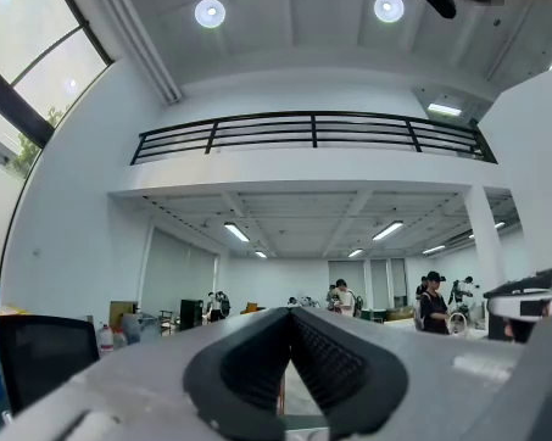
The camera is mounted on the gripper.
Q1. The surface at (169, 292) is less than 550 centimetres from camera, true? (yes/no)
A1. Yes

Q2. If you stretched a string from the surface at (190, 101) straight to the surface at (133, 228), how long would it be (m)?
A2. 2.720 metres

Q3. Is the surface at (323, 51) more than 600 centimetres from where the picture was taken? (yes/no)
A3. No

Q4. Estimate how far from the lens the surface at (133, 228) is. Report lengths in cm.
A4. 284.1 centimetres

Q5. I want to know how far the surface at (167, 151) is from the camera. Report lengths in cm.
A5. 257.3 centimetres

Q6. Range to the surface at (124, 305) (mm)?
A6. 2468 millimetres

